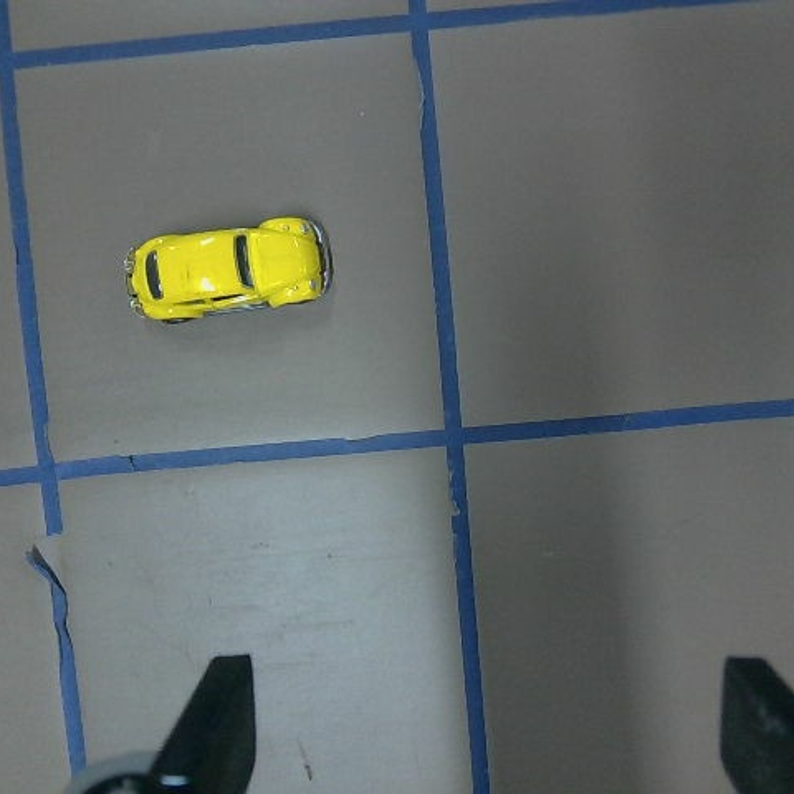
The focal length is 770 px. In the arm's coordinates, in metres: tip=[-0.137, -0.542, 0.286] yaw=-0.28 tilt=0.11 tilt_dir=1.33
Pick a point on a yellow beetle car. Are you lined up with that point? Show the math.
Yellow beetle car: at (181, 277)
Going straight down, the gripper lands at: (451, 496)
Gap right in the image ≈ -0.144 m
Gap up in the image ≈ 0.127 m
Image right, in the arm's axes = (cos(yaw), sin(yaw)) = (cos(-0.28), sin(-0.28)) = (0.961, -0.276)
Image up, in the arm's axes = (-sin(yaw), cos(yaw)) = (0.276, 0.961)
Move = gap right · image right + gap up · image up = -0.144 · (0.961, -0.276) + 0.127 · (0.276, 0.961) = (-0.103, 0.162) m
Goal = tip + move = (-0.137, -0.542) + (-0.103, 0.162) = (-0.240, -0.380) m
Distance to move = √((-0.103)² + 0.162²) = 0.192 m
Lined up (within 0.02 m)? 0.192 ≥ 0.02, so no
